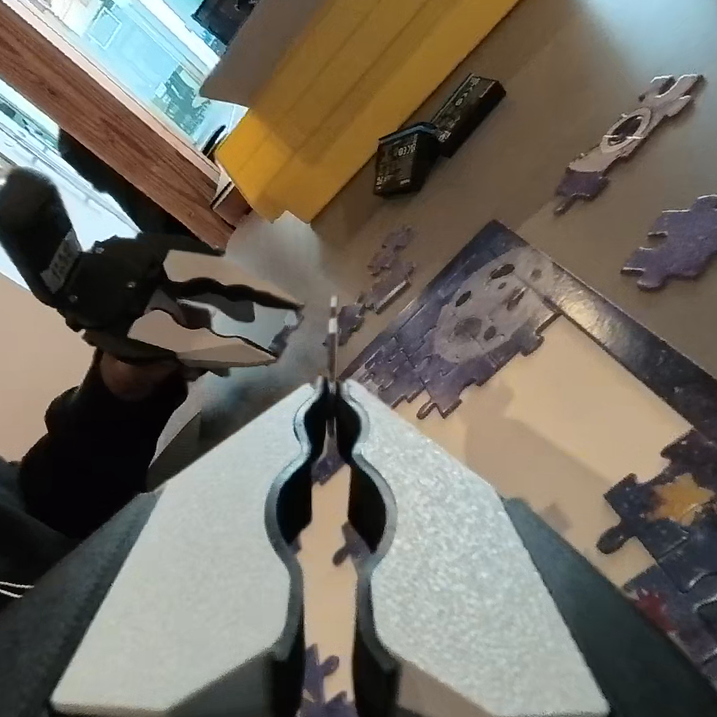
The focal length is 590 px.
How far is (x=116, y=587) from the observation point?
0.073 meters

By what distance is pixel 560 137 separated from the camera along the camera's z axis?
32.2 centimetres

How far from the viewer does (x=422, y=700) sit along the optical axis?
0.210ft

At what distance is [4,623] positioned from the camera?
68 mm

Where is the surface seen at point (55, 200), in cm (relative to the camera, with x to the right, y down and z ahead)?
(-17.9, -8.9, 35.3)

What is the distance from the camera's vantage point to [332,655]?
8.45 inches

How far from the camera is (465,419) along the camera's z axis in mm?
244

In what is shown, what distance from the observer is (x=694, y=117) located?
0.255 metres

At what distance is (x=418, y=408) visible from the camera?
0.272m

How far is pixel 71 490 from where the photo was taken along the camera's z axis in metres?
0.449

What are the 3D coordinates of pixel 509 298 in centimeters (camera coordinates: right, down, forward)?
(6.6, -2.4, 27.2)

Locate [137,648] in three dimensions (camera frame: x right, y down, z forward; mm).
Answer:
(-26, 35, 65)
